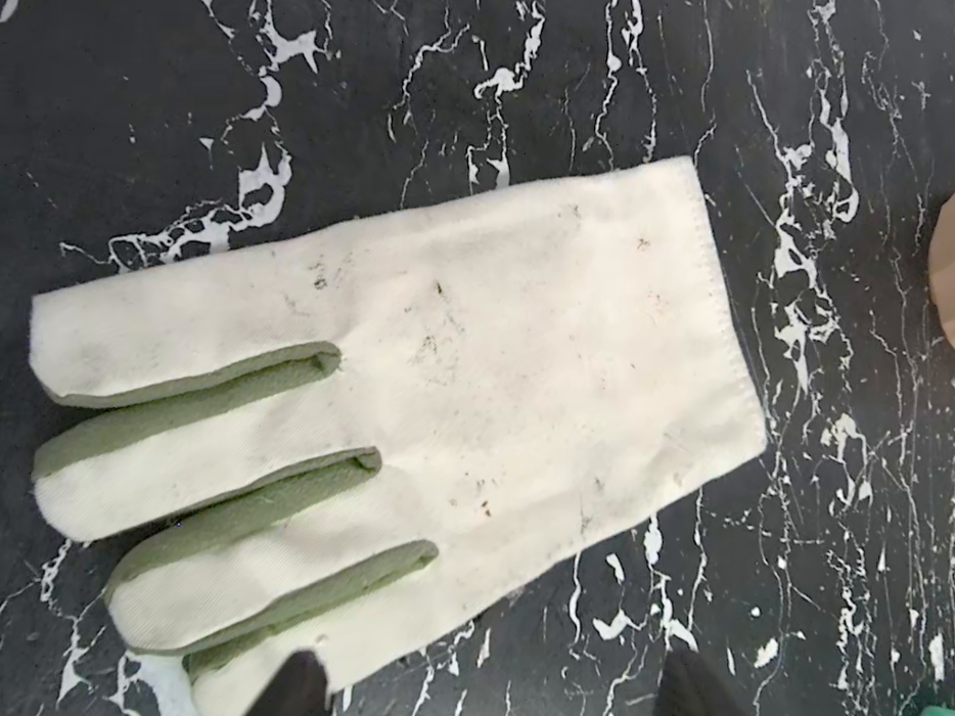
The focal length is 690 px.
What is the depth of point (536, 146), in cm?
28.2
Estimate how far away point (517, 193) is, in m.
0.266
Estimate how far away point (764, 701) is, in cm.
29.3
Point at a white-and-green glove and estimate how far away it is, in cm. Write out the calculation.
Position in the image: (443, 382)
Opposite edges: (59, 531), (739, 344)
Span in pixels = √((739 − 59)² + (531 − 344)²) = 705 px
Actual span ≈ 25.6 cm
Distance from the camera = focal length × actual span / span in pixels = 690 × 25.6 / 705 = 25.1 cm
